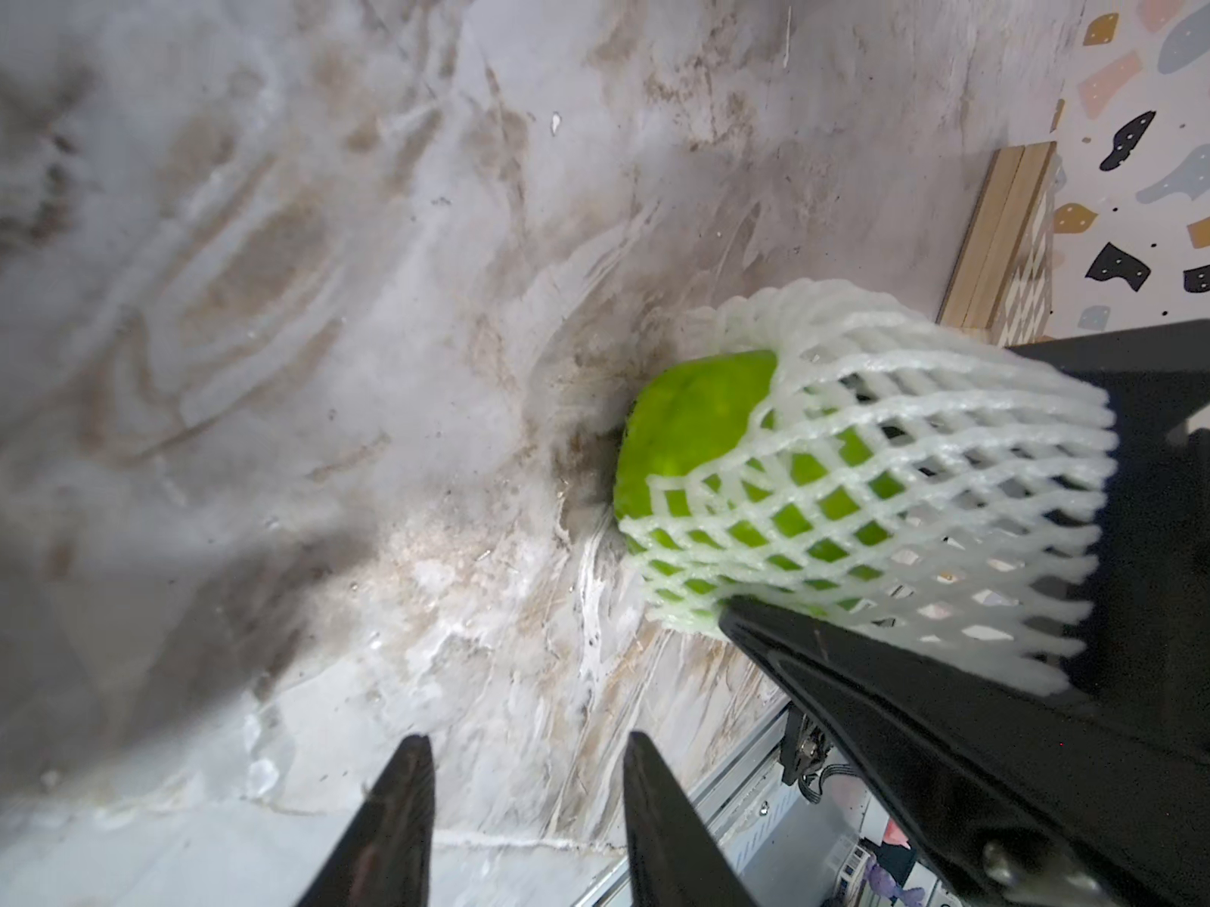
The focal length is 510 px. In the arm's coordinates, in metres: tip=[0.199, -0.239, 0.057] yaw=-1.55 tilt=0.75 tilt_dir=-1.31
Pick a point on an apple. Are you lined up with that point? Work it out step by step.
Apple: pixel (687, 440)
Spot straight below the gripper: (413, 645)
Offset right in the picture: about 0.063 m
Offset up in the picture: about 0.045 m
Picture right, in the arm's axes = (cos(yaw), sin(yaw)) = (cos(-1.55), sin(-1.55)) = (0.021, -1.000)
Picture up, in the arm's axes = (-sin(yaw), cos(yaw)) = (1.000, 0.021)
Move = offset right * picture right + offset up * picture up = 0.063 * (0.021, -1.000) + 0.045 * (1.000, 0.021) = (0.046, -0.062) m
Target = tip + move = (0.199, -0.239) + (0.046, -0.062) = (0.245, -0.301) m
Length of the move = sqrt(0.046^2 + (-0.062)^2) = 0.077 m
Lined up (within 0.02 m)? 0.077 >= 0.02, so no
